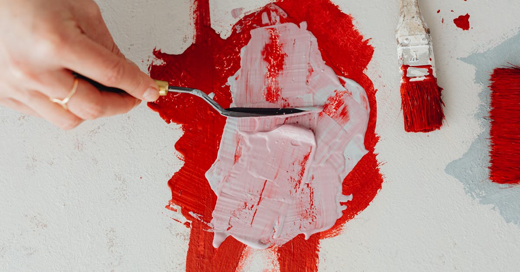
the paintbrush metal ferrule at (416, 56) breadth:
27 millimetres
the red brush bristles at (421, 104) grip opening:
31 millimetres
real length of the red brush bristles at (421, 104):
52 millimetres
